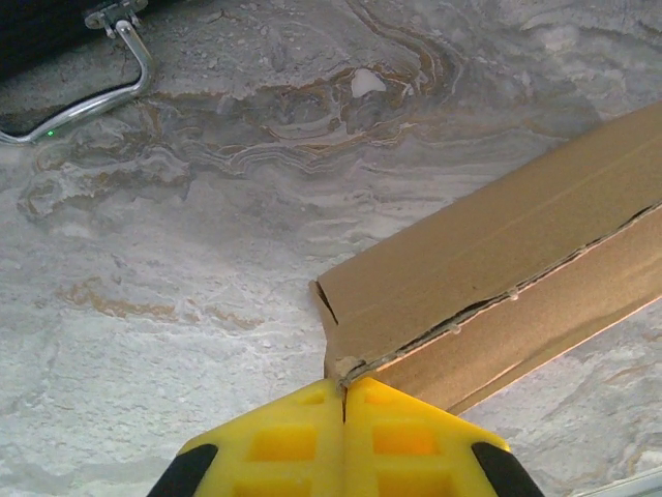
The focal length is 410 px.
What distance separates the spot at (x=580, y=469) from the metal handle at pixel (x=93, y=101) (millimetres)? Use a full sentence. -> The spot at (x=580, y=469) and the metal handle at pixel (x=93, y=101) sit about 378 mm from each other.
depth of the metal handle at pixel (x=93, y=101)
(in millimetres) Use a full sentence. -> In camera coordinates, the metal handle at pixel (x=93, y=101) has a depth of 238 mm.
From where this photo was taken, how far away is the spot at (x=119, y=397) (millimetres)? Tell me briefly. -> The camera depth at the spot at (x=119, y=397) is 244 mm.
What's the z-distance of the spot at (x=323, y=424) from the camera (millimetres)? Tell me briefly. -> The depth of the spot at (x=323, y=424) is 69 mm.
